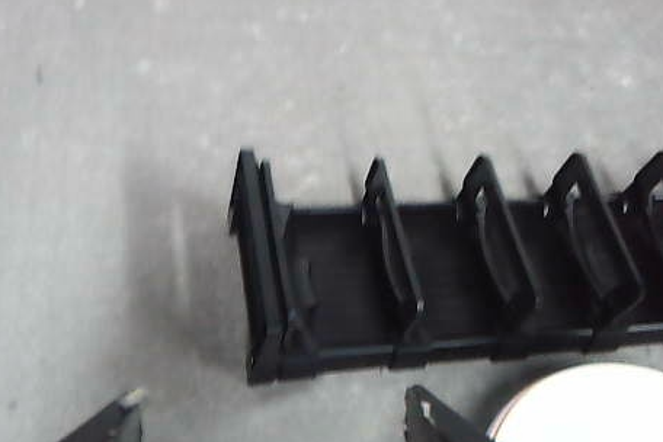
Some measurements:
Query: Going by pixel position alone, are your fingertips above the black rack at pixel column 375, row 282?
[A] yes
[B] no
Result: B
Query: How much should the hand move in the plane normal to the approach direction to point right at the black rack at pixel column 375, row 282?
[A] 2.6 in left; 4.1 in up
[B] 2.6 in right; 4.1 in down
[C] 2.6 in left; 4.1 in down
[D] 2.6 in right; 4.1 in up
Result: B
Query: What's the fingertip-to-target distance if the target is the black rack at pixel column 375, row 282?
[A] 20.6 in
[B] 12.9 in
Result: B
